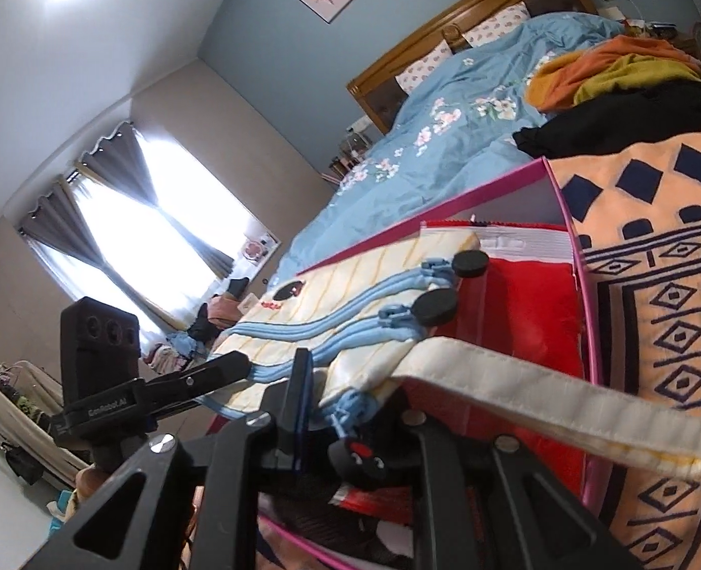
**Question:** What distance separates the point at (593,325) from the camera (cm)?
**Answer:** Somewhere near 8.9 centimetres.

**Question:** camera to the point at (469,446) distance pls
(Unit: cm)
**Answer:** It's 7.4 centimetres away.

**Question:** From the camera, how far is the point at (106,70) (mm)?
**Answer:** Approximately 1285 millimetres.

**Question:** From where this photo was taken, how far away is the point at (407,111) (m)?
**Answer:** Roughly 1.492 metres from the viewpoint.

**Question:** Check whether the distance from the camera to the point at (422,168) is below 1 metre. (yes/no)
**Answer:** yes

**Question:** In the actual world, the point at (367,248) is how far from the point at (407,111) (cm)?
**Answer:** I'd say 153.6 centimetres.

